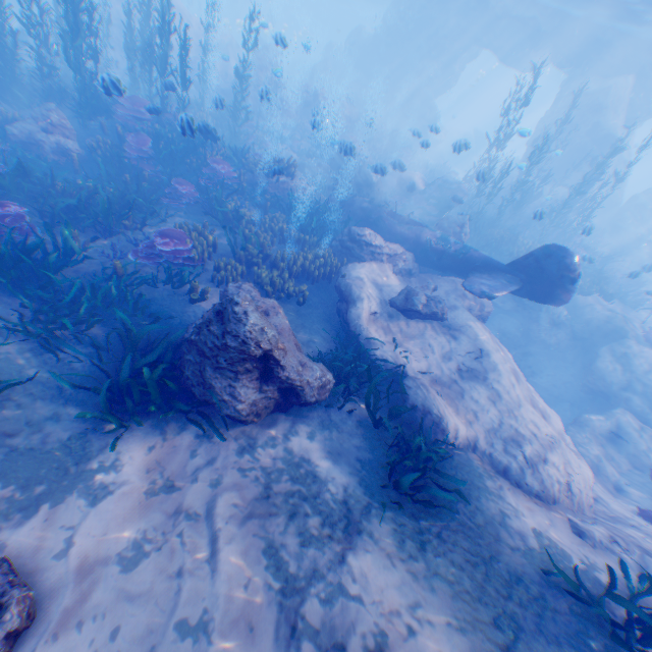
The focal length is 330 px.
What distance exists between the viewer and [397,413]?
6500 mm

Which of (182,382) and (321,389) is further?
(321,389)

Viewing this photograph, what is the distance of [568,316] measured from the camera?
654 inches

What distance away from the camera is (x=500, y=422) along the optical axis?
7438 mm

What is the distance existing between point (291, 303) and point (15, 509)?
6.83 meters

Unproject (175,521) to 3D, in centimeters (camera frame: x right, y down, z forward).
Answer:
(-203, 263, 440)

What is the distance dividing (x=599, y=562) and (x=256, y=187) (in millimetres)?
14769

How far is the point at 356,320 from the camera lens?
8680 millimetres

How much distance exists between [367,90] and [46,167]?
34842 millimetres

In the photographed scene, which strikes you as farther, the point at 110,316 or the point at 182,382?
the point at 110,316

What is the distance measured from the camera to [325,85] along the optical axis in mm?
33938

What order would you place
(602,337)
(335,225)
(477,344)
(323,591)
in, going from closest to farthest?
1. (323,591)
2. (477,344)
3. (335,225)
4. (602,337)

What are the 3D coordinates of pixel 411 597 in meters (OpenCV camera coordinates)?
(0.99, 3.17, 3.81)

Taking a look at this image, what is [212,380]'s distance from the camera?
5.57 m

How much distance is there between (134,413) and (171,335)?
6.16 feet

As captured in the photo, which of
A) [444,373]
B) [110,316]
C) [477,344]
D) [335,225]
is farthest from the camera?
[335,225]

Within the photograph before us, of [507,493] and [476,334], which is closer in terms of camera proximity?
[507,493]

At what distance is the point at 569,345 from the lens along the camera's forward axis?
16734mm

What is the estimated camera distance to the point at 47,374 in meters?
5.69

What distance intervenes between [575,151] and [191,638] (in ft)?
107

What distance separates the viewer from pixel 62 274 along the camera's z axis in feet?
23.6

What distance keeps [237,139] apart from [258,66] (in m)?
9.65

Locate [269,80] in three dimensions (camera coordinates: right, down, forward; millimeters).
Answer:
(-3829, -16593, 22078)
